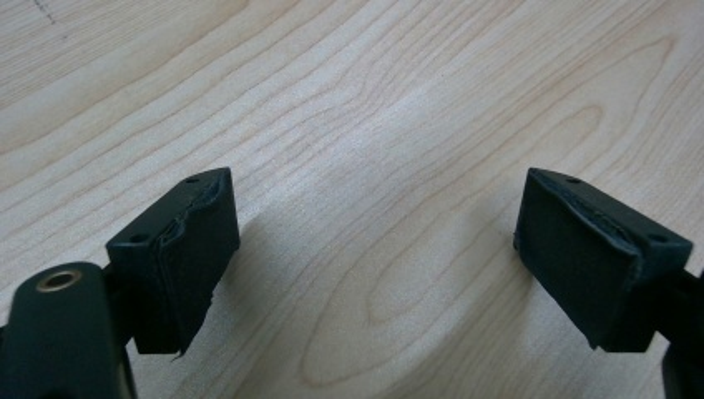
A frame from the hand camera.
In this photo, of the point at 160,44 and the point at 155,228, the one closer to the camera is the point at 155,228.
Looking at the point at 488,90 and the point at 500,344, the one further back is the point at 488,90.
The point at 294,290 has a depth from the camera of 9.7 cm.
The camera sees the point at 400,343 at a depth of 9.2 cm.
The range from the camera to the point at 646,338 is 6.3 cm.
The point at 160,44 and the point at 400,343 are 13.2 cm apart.
